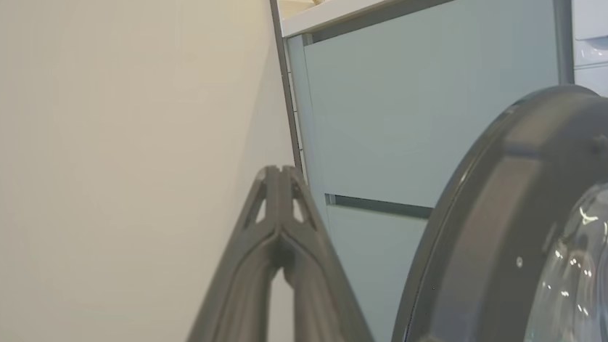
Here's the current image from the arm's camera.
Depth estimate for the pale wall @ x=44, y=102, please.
About 57.7 cm from the camera.

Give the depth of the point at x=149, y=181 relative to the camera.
Somewhere near 71.8 cm.

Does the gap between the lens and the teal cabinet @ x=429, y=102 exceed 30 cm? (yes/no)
yes

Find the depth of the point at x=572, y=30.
The point at x=572, y=30 sits about 46.6 cm away.

